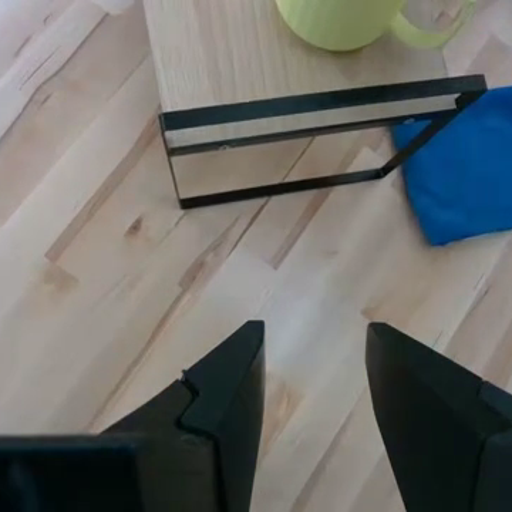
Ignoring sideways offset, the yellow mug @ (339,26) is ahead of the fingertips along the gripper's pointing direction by 20.3 centimeters.
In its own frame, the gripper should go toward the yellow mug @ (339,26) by 2.6 centimeters right and 9.3 centimeters up.
